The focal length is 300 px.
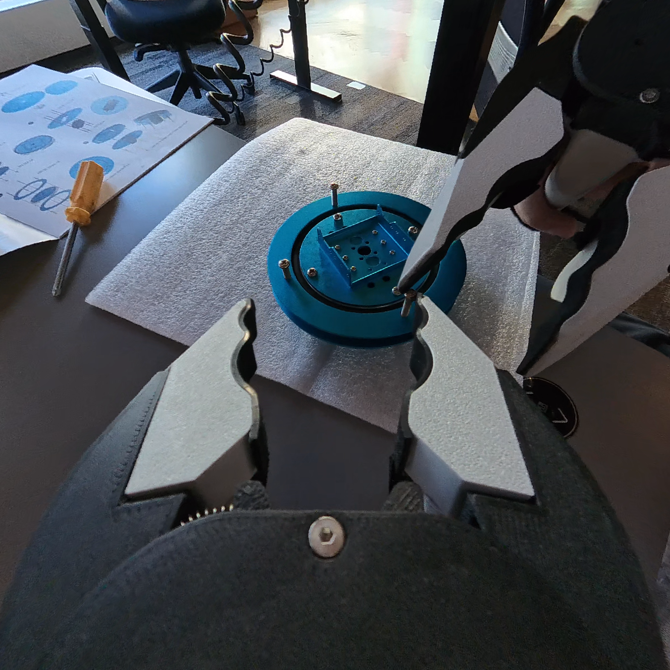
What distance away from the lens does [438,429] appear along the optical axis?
0.240 feet

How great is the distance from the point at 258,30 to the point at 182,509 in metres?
3.583

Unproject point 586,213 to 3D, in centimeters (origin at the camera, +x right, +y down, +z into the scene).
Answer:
(108.9, -53.0, 129.2)

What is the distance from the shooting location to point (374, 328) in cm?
16.0

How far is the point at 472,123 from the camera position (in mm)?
993

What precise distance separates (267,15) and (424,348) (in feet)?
12.712

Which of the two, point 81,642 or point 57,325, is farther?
point 57,325

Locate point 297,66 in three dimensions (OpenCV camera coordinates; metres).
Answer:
(-0.223, -1.605, 1.759)

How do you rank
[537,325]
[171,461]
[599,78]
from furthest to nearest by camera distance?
[537,325], [599,78], [171,461]

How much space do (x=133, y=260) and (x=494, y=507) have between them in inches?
10.54

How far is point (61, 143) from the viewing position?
31.1cm

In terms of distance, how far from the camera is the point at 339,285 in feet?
0.569

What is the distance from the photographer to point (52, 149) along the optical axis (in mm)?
306

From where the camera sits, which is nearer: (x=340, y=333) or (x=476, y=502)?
(x=476, y=502)

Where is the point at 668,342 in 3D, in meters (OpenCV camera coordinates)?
(0.356, 0.007, 0.323)

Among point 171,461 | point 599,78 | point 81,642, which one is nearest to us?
point 81,642

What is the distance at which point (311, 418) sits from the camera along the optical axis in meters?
0.168

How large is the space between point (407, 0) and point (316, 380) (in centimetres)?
405.6

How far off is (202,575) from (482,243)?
24.4 cm

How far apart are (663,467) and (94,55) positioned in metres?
3.619

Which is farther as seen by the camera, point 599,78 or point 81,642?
point 599,78

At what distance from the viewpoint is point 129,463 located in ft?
0.219

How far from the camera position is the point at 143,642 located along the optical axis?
0.042 meters
